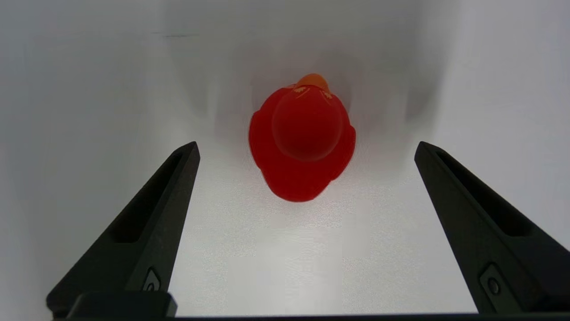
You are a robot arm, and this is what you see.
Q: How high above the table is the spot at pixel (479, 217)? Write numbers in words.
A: Seven centimetres.
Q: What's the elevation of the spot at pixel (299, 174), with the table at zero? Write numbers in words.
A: Two centimetres.
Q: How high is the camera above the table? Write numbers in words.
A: Fourteen centimetres.
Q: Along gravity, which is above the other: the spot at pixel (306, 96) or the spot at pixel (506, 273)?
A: The spot at pixel (506, 273).
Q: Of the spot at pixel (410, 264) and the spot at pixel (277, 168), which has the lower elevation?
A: The spot at pixel (410, 264).
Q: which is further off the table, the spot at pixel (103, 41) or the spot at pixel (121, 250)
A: The spot at pixel (121, 250).
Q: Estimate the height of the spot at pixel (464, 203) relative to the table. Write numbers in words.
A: Six centimetres.
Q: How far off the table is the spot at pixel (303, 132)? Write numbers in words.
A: Four centimetres.
